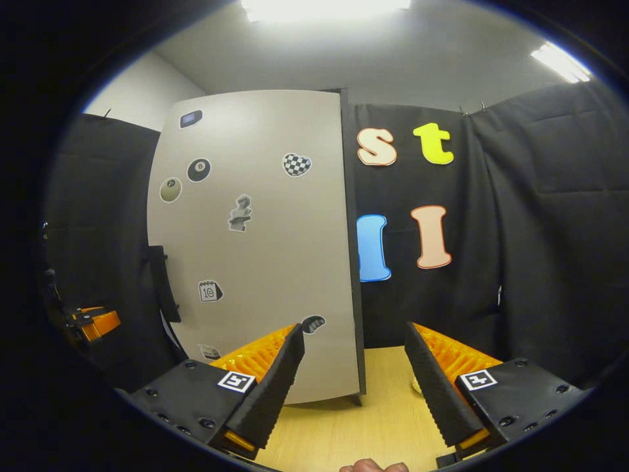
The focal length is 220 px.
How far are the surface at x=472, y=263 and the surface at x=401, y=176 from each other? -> Around 0.547 m
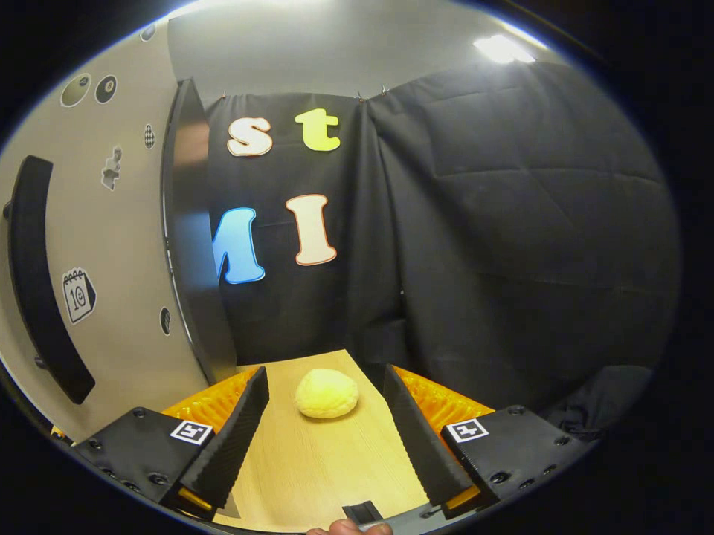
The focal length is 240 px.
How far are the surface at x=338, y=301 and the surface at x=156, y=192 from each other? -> Around 0.771 m
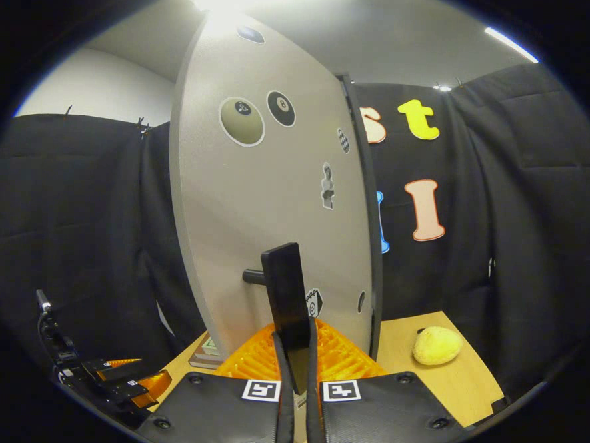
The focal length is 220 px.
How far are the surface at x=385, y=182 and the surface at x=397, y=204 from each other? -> Around 0.087 m
